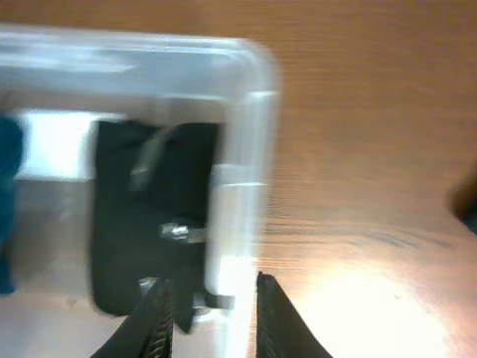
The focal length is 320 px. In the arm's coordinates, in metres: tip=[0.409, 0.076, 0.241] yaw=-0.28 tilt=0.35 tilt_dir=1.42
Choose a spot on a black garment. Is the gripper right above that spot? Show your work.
Black garment: at (134, 255)
Where the gripper would land: (212, 201)
Gap right in the image ~ -0.068 m
Gap up in the image ~ -0.049 m
Image right, in the arm's axes = (cos(yaw), sin(yaw)) = (cos(-0.28), sin(-0.28)) = (0.961, -0.276)
Image up, in the arm's axes = (-sin(yaw), cos(yaw)) = (0.276, 0.961)
Move = gap right * image right + gap up * image up = -0.068 * (0.961, -0.276) + (-0.049) * (0.276, 0.961) = (-0.079, -0.028) m
New position = tip + move = (0.409, 0.076) + (-0.079, -0.028) = (0.330, 0.048) m
Length of the move = sqrt((-0.079)**2 + (-0.028)**2) = 0.084 m
Lined up (within 0.02 m)? 0.084 >= 0.02, so no
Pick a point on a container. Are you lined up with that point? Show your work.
Container: at (72, 79)
Where the gripper would land: (212, 201)
Gap right in the image ~ -0.150 m
Gap up in the image ~ 0.118 m
Image right, in the arm's axes = (cos(yaw), sin(yaw)) = (cos(-0.28), sin(-0.28)) = (0.961, -0.276)
Image up, in the arm's axes = (-sin(yaw), cos(yaw)) = (0.276, 0.961)
Move = gap right * image right + gap up * image up = -0.150 * (0.961, -0.276) + 0.118 * (0.276, 0.961) = (-0.112, 0.155) m
New position = tip + move = (0.409, 0.076) + (-0.112, 0.155) = (0.297, 0.231) m
Length of the move = sqrt((-0.112)**2 + 0.155**2) = 0.191 m
Lined up (within 0.02 m)? 0.191 >= 0.02, so no
